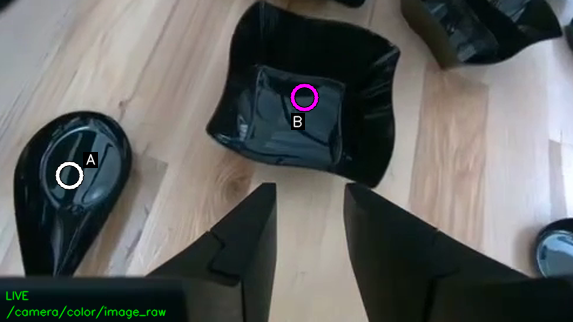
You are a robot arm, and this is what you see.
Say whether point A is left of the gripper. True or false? true
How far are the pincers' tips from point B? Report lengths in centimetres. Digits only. 12.2
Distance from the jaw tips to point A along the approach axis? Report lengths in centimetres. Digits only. 6.3
